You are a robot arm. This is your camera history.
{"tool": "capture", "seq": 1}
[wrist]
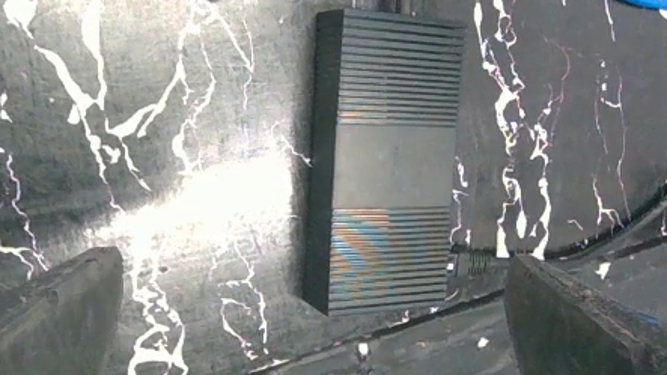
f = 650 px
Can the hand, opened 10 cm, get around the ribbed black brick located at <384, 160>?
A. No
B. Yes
B.
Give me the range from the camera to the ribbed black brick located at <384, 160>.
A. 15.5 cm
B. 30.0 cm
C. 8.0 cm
B.
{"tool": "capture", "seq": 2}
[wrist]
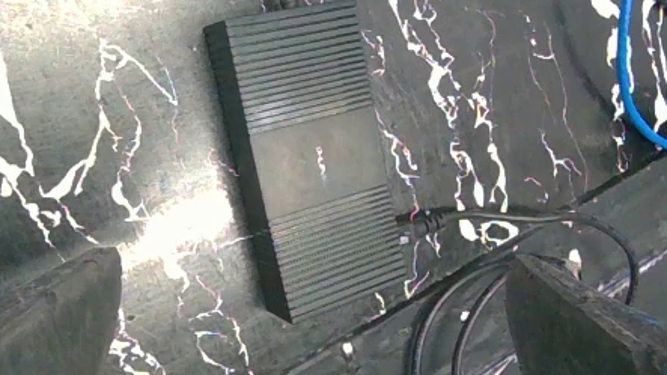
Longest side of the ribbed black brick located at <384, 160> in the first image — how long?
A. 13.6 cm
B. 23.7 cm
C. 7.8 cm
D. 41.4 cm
A.
